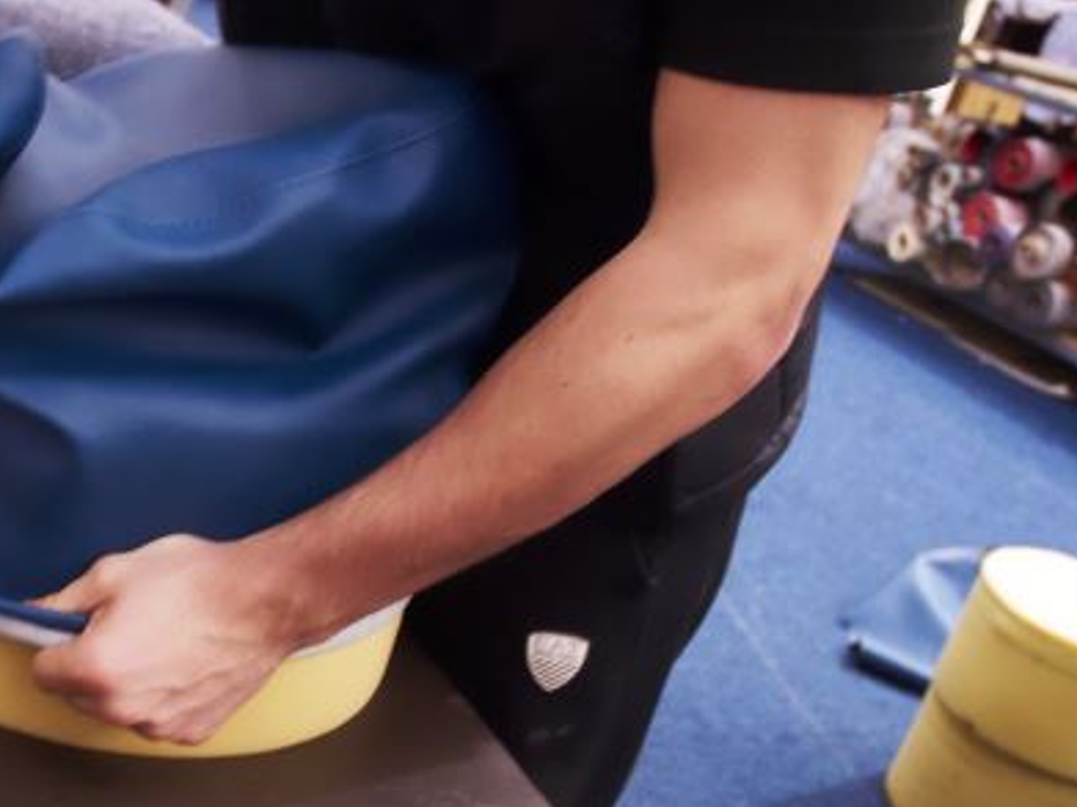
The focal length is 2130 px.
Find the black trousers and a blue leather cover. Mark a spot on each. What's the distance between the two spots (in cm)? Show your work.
Black trousers: at (607, 604), depth ≈ 138.4 cm
Blue leather cover: at (183, 293), depth ≈ 108.8 cm
Offset across the image ≈ 30.0 cm
Depth offset = 138.4 − 108.8 = 29.6 cm
Total distance = √(offset across the image² + depth offset²) = √(30.0² + 29.6²) = 42.1 cm
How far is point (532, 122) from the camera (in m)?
1.239
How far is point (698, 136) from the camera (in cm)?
111.9
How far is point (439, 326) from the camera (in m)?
1.168
